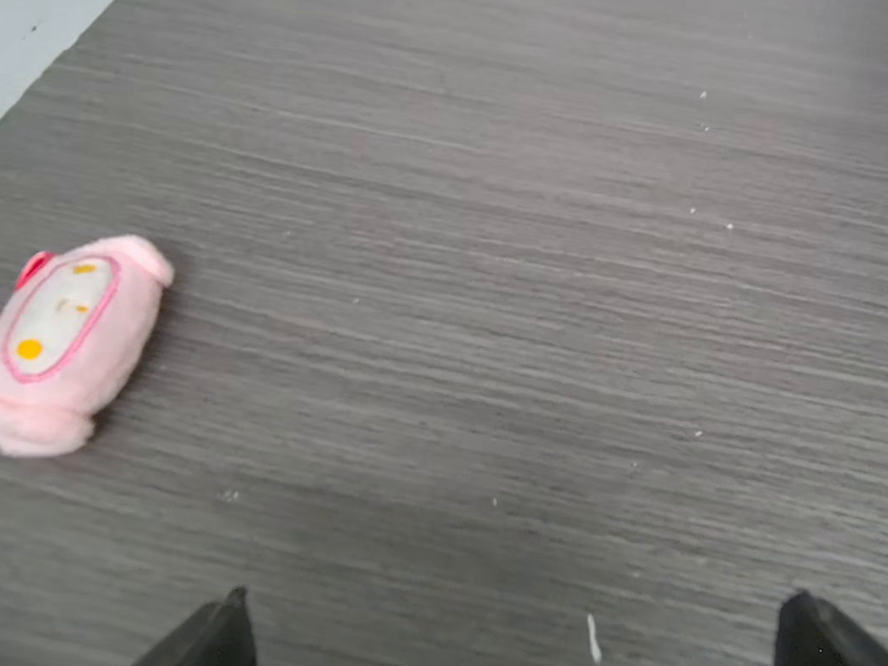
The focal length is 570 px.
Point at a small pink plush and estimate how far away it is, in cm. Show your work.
Location: (54, 358)
Edges: (8, 302), (125, 380)
Span in the image = sqrt((125 - 8)^2 + (380 - 302)^2) = 141 px
Real span ≈ 3.7 cm
Depth = focal length * real span / span in the image = 570 * 3.7 / 141 = 15.0 cm
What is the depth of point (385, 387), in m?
0.176
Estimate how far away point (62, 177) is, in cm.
21.4
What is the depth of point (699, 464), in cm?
17.0
